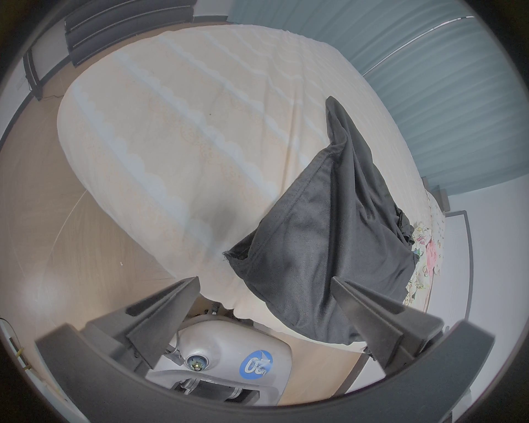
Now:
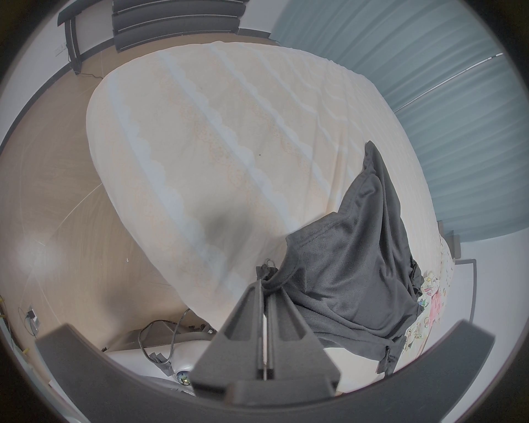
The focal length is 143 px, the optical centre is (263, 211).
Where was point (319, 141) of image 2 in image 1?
[271, 97]
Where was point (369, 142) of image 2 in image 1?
[330, 97]
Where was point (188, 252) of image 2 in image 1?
[153, 206]
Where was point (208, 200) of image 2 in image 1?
[165, 158]
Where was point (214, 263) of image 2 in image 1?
[177, 213]
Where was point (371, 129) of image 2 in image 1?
[332, 86]
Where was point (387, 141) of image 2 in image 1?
[353, 98]
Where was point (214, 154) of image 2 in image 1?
[168, 121]
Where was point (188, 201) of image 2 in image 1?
[149, 162]
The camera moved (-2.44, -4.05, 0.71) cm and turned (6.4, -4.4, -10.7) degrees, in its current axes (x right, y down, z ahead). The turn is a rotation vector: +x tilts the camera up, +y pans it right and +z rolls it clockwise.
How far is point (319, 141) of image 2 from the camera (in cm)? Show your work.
Same point in image 1: (271, 97)
Lens distortion: too large to triangulate
Depth ≈ 18.2 cm
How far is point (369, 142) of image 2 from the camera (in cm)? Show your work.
Same point in image 1: (330, 97)
Lens distortion: too large to triangulate
Depth ≈ 24.9 cm
